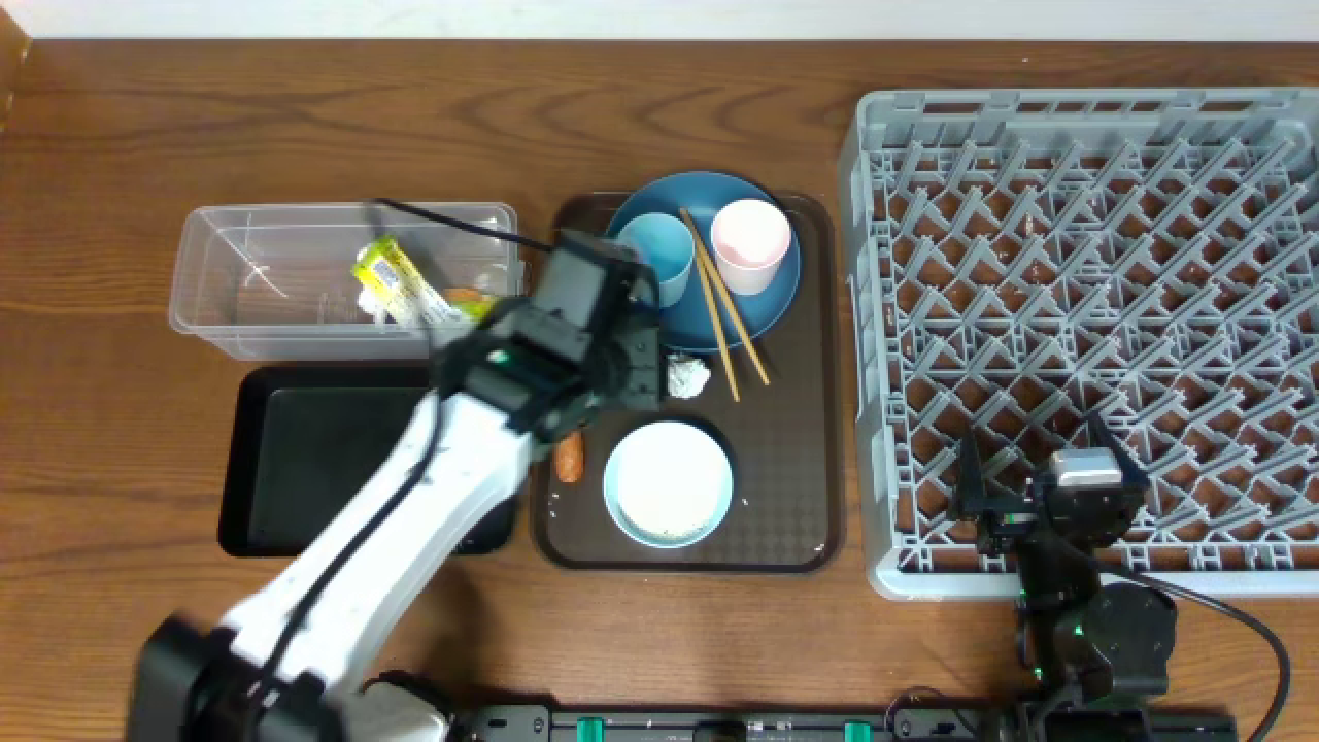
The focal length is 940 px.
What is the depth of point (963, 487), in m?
0.713
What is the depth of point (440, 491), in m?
0.488
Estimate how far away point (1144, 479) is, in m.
0.693
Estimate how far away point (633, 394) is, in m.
0.711
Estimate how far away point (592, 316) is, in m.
0.601
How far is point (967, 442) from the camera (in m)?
0.745
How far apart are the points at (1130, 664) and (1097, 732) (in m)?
0.083
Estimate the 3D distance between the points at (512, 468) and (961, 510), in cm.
36.6
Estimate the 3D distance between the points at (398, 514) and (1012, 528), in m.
0.451
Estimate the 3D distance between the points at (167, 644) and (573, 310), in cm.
28.6
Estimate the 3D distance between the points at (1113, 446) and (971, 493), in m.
0.119
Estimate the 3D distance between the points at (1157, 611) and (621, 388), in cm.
38.7
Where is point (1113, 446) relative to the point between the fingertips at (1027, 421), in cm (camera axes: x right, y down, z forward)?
5.0, 1.7, -4.1
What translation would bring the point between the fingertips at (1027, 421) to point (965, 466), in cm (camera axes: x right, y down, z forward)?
-6.1, 3.3, -3.3
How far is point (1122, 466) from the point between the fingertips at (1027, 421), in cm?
8.1
